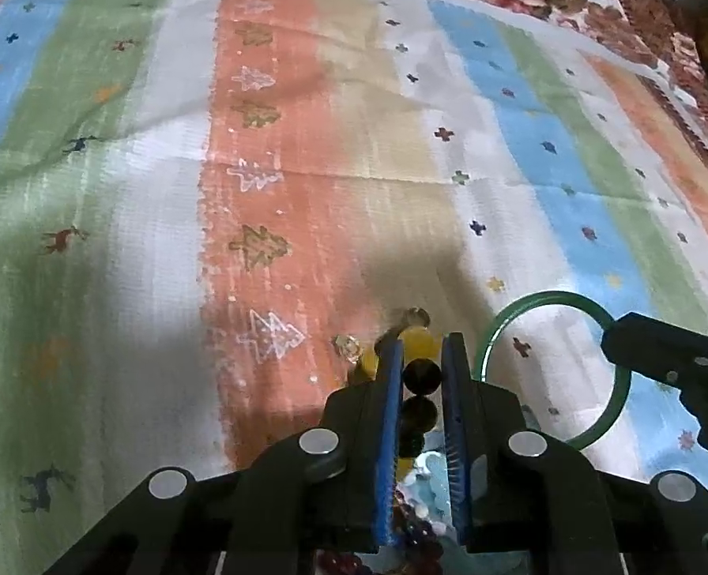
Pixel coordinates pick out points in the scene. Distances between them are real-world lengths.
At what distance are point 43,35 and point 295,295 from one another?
387 mm

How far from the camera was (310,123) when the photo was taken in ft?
1.37

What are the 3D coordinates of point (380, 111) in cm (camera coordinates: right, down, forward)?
(2.4, -17.3, 45.8)

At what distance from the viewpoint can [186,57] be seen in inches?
16.50

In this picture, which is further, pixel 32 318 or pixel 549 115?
pixel 549 115

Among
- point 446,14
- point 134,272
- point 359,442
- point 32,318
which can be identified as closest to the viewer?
point 359,442

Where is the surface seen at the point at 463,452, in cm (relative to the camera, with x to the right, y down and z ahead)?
(1.9, 3.0, 8.1)

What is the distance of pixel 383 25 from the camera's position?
56.4cm

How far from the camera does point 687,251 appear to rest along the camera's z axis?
0.51 meters

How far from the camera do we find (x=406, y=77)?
50.9 cm

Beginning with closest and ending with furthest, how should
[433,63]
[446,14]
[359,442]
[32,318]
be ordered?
[359,442] < [32,318] < [433,63] < [446,14]

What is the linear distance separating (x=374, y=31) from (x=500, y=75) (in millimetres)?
184

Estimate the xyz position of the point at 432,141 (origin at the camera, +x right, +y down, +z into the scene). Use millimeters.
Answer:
(76, -143, 458)

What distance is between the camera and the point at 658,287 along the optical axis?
0.45m

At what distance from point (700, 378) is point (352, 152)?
0.34 meters

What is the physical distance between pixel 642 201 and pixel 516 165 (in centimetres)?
21.0

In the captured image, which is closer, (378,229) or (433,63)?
(378,229)

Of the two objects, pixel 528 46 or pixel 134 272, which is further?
pixel 528 46

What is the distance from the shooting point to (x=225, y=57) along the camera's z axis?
0.44 metres

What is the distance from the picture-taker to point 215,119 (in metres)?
0.38

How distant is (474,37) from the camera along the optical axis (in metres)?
0.63

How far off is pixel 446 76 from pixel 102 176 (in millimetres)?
407

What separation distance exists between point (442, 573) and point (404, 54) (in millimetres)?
542
